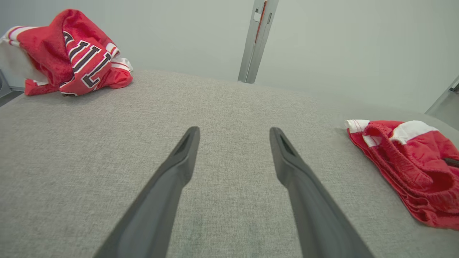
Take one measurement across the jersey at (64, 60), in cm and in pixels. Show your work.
Physical size ≈ 10.7 cm
Edges: (56, 15), (71, 95)
Size in pixels = sqrt((71 - 56)^2 + (95 - 15)^2) = 81 px
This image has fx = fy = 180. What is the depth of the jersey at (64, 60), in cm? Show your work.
Distance = focal length * physical size / size in pixels = 180 * 10.7 / 81 = 23.8 cm
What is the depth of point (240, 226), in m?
0.153
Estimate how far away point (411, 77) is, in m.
0.746
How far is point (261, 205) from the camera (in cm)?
17.0
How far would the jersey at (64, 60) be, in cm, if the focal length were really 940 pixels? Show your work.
Distance = focal length * physical size / size in pixels = 940 * 10.7 / 81 = 124.2 cm
